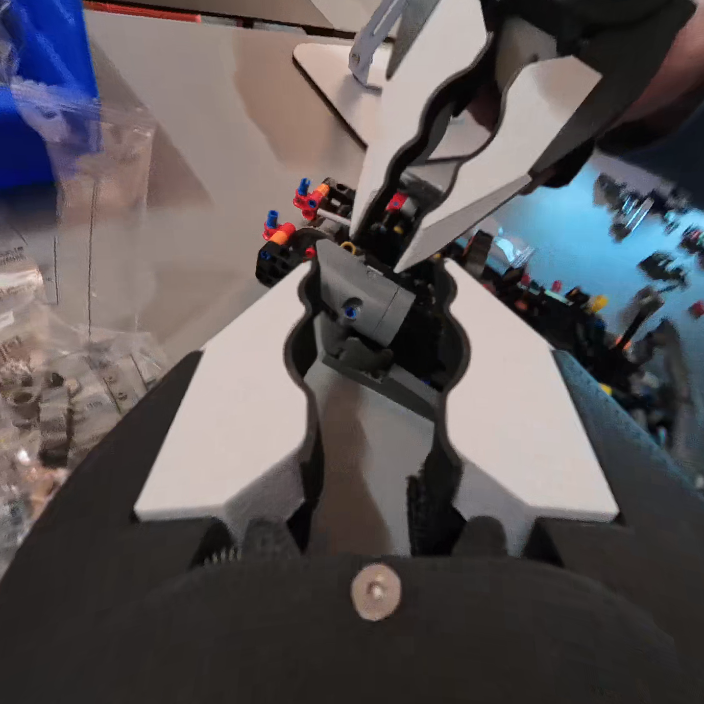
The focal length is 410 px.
How long would a straight line from the spot at pixel 101,363 to the spot at pixel 375,214 be in centimeters? Answer: Straight-line distance, the spot at pixel 101,363 to the spot at pixel 375,214: 12.3 cm.
Which is further off, the spot at pixel 524,483 or the spot at pixel 421,407? Answer: Out of the spot at pixel 524,483 and the spot at pixel 421,407, the one further from the camera is the spot at pixel 421,407.
how far is the spot at pixel 421,407 from the spot at pixel 221,141 in real life
Give it in centimeters. Answer: The Euclidean distance from the spot at pixel 221,141 to the spot at pixel 421,407 measures 20.9 cm.
camera to the spot at pixel 101,363 distance pls
Give it in centimeters. Answer: The distance between the camera and the spot at pixel 101,363 comes out to 16.6 cm.
What's farther from the viewpoint: the spot at pixel 492,217 or the spot at pixel 375,214? Answer: For the spot at pixel 492,217 versus the spot at pixel 375,214, the deeper object is the spot at pixel 492,217.
Can you tell how far the spot at pixel 414,346 is from the camera in centimeters? Answer: The distance between the lens and the spot at pixel 414,346 is 19.0 cm.
From this vantage point, how far off is the spot at pixel 221,141 in centimeters? Answer: Measured from the camera, the spot at pixel 221,141 is 25.7 cm away.
Distance from the spot at pixel 414,346 to the spot at pixel 524,483 in centimeters? Answer: Measured in 3D, the distance from the spot at pixel 524,483 to the spot at pixel 414,346 is 12.6 cm.
